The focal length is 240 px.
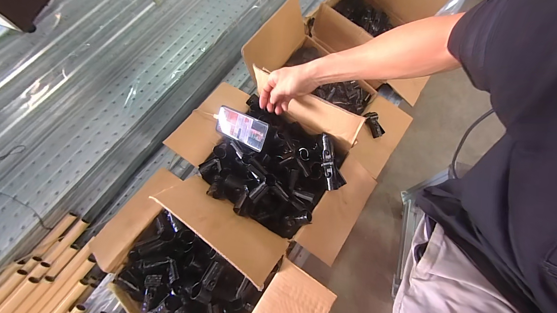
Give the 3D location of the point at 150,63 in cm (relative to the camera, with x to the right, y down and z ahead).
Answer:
(-42.9, -31.3, 78.9)

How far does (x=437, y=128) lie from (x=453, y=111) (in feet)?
0.347

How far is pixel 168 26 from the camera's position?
2.724ft

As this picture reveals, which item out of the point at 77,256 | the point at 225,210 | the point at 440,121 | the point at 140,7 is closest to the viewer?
the point at 225,210

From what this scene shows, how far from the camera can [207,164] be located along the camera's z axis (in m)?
0.622

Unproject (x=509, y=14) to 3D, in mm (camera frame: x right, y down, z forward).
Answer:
(229, -141, 233)

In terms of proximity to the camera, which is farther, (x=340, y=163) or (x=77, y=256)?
(x=77, y=256)

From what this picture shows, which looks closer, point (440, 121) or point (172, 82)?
point (172, 82)

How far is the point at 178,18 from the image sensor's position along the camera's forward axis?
84.5cm

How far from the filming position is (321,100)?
533 millimetres

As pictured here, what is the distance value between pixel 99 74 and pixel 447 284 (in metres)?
0.963

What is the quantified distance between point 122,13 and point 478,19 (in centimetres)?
84.9

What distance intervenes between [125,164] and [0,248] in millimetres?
339

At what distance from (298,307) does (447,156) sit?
844 mm

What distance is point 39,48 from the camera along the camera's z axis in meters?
0.583

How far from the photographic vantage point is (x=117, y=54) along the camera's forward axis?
28.48 inches

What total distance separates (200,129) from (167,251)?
0.325 metres

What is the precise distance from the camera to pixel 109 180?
0.755 meters

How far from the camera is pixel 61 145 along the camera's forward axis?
2.236ft

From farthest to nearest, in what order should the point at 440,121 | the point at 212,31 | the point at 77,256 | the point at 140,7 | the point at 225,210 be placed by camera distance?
the point at 440,121, the point at 212,31, the point at 140,7, the point at 77,256, the point at 225,210

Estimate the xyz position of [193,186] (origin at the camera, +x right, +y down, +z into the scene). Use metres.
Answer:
(-0.210, 0.073, 0.579)

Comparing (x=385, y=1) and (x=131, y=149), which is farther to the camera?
(x=385, y=1)

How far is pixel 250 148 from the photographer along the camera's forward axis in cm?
60.6
